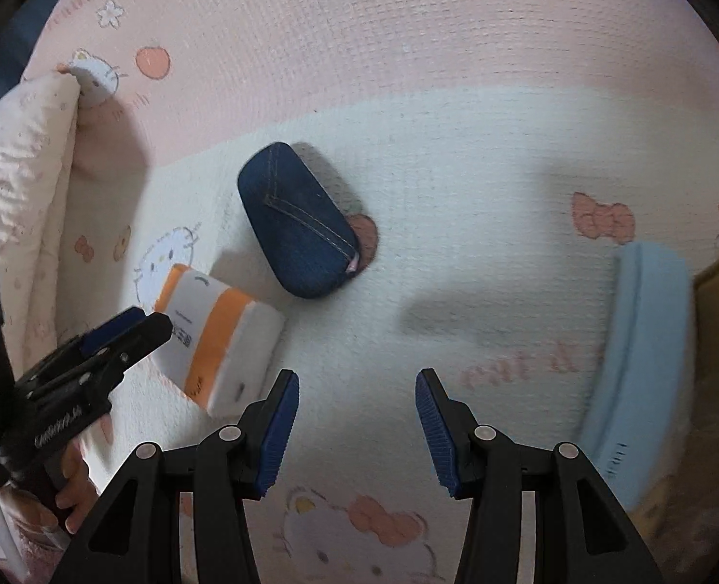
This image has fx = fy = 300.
Identify the one closer to the camera: the blanket at (450,204) or pixel (168,388). Use a full sentence.
Answer:
Weighing the blanket at (450,204) against pixel (168,388) for camera distance, the nearer is the blanket at (450,204).
Which is farther out, pixel (407,302) or pixel (167,182)? Use a full sentence.
Answer:
Measured from the camera, the farther of pixel (407,302) and pixel (167,182) is pixel (167,182).
What's the range from the camera to pixel (159,429)? Tell me briefly.
Answer:
Measured from the camera, pixel (159,429) is 229 millimeters away.
i need the depth for pixel (431,471)
Tell me briefly.
Answer:
In camera coordinates, pixel (431,471) has a depth of 147 millimeters.
For this image, determine the depth of pixel (518,288). Tell me briefly.
Answer:
The distance between the lens and pixel (518,288) is 157 millimeters.
How far into the scene is pixel (361,291), counting from the camera? Tell me briefly.
Answer:
The z-distance from the camera to pixel (361,291) is 191 millimeters.
Could you tell me how far apart the blanket at (450,204) and pixel (159,429) really are? Tell me briefly.
Answer:
Straight-line distance, the blanket at (450,204) to pixel (159,429): 333 millimeters.
I need the actual distance from pixel (167,182) to pixel (518,288), not the on-screen one. Tell me briefly.
Answer:
Going straight from pixel (167,182) to pixel (518,288) covers 434 millimeters.
